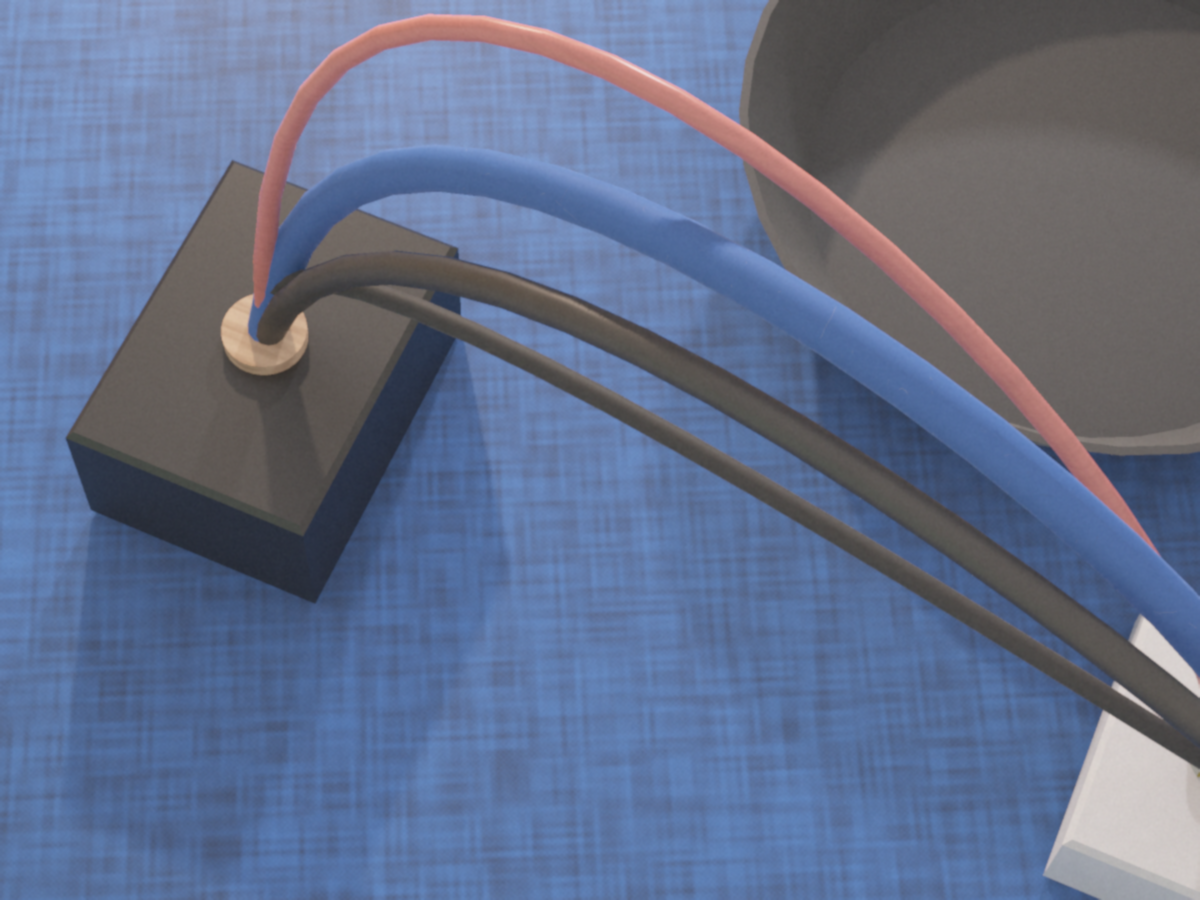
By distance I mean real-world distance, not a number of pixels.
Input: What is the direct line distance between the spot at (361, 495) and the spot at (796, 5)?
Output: Roughly 22.7 cm in a straight line.
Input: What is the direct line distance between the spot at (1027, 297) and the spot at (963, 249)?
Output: Roughly 2.8 cm in a straight line.
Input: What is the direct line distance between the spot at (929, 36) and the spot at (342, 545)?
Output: Roughly 28.4 cm in a straight line.
